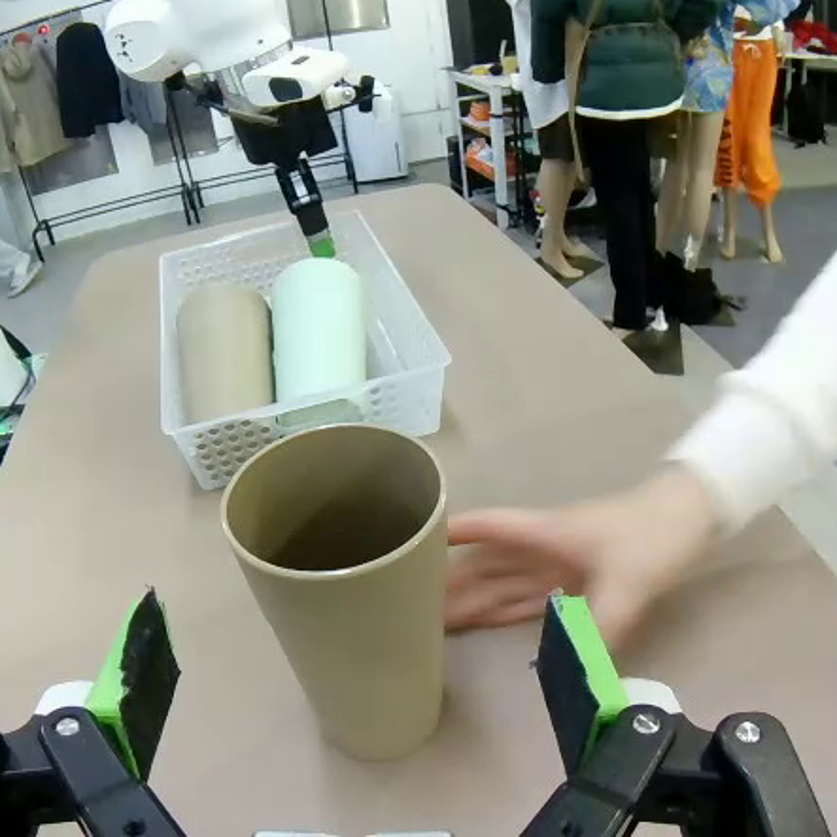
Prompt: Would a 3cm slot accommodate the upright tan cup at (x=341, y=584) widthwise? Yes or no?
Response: no

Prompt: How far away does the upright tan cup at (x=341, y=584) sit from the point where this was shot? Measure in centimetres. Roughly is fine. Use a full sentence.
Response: In this image, the depth of the upright tan cup at (x=341, y=584) is roughly 22cm.

